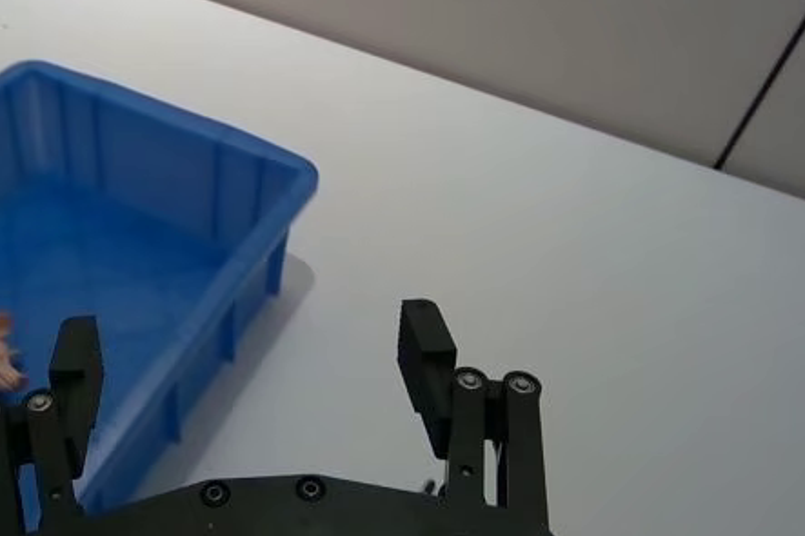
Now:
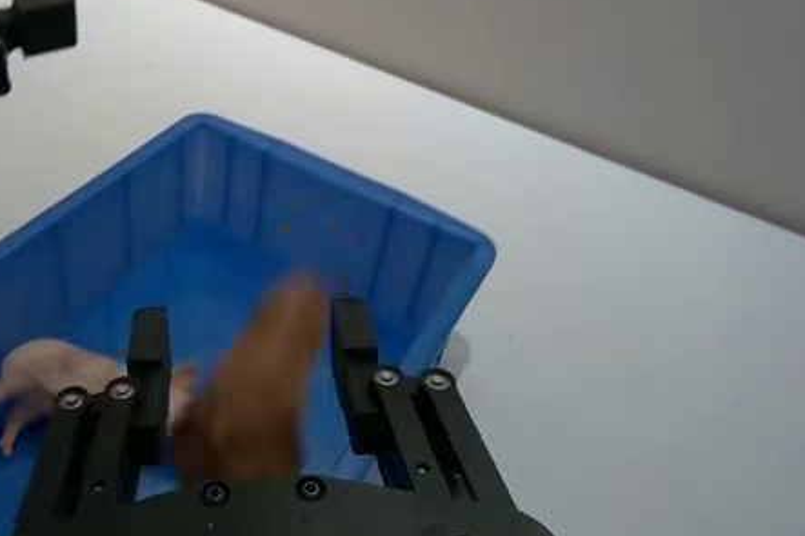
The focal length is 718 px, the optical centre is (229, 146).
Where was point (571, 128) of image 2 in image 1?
[430, 58]
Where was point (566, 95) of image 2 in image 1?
[422, 25]
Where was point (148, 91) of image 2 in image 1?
[1, 48]
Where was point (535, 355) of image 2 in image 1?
[376, 277]
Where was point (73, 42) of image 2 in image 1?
out of view
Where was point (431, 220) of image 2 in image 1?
[257, 151]
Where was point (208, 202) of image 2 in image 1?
[49, 153]
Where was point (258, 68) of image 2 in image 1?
[120, 18]
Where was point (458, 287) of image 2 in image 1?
[276, 213]
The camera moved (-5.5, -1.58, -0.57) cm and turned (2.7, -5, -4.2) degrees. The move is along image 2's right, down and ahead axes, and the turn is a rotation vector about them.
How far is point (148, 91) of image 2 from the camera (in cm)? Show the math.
Same point in image 1: (1, 48)
Lens distortion: small
With the camera's turn undone = (1, 48) rotated by (-2.7, 5, 4.2) degrees = (76, 70)
Shift in x = 76 - 148 = -72 px
Pixels from centre = 76 - 229 = -153 px
Depth = (focal length × move right - pixels from centre × move ahead) / shift = (718 × (-5.5) - (-153) × (-0.57)) / (-72) = (-3949 - 87.21) / (-72) = -4036.21 / (-72) = 56.1 cm
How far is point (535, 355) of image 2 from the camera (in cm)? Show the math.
Same point in image 1: (376, 277)
Lens distortion: small
With the camera's turn undone = (376, 277) rotated by (-2.7, 5, 4.2) degrees = (433, 329)
Shift in x = 433 - 535 = -102 px
Pixels from centre = 433 - 229 = 204 px
Depth = (focal length × move right - pixels from centre × move ahead) / shift = (718 × (-5.5) - 204 × (-0.57)) / (-102) = (-3949 - (-116.28)) / (-102) = -3832.72 / (-102) = 37.6 cm
